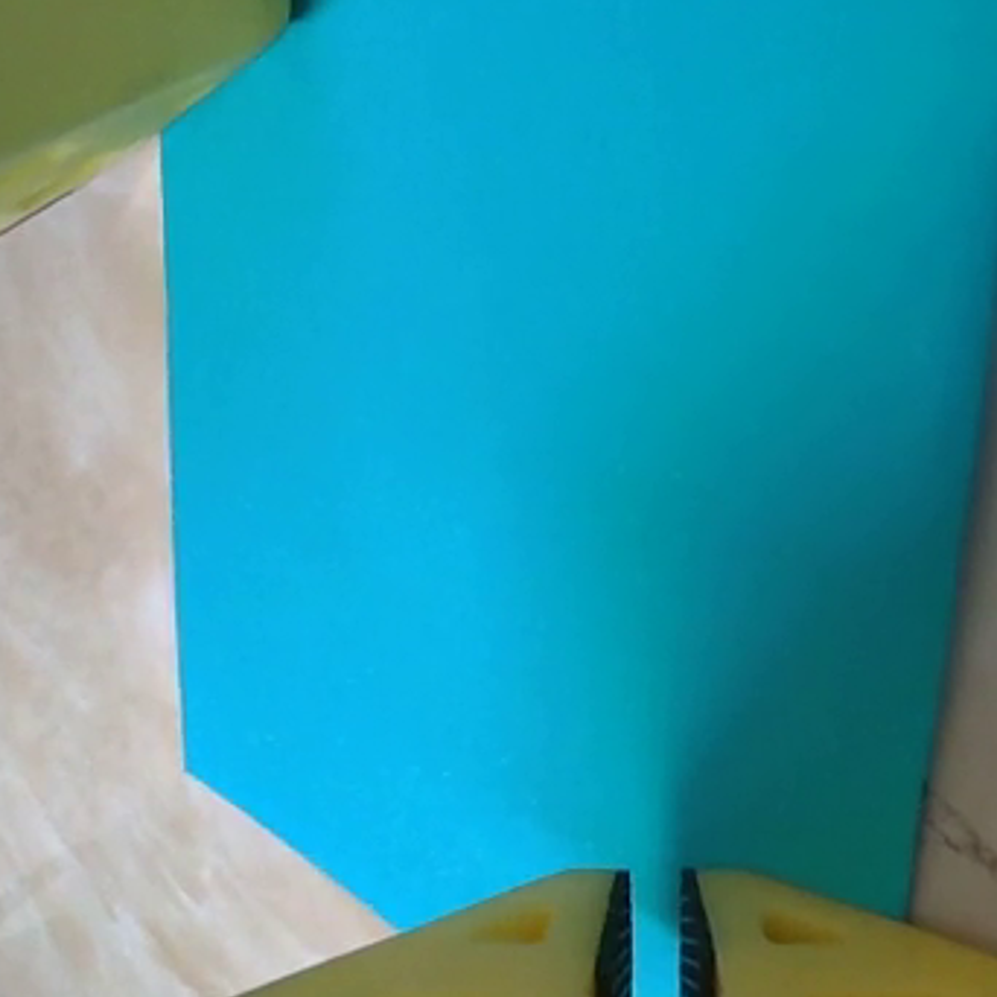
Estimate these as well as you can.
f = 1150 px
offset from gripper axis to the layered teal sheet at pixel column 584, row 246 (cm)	left 0.6 / up 5.2
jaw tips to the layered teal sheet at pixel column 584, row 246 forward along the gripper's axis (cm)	1.6
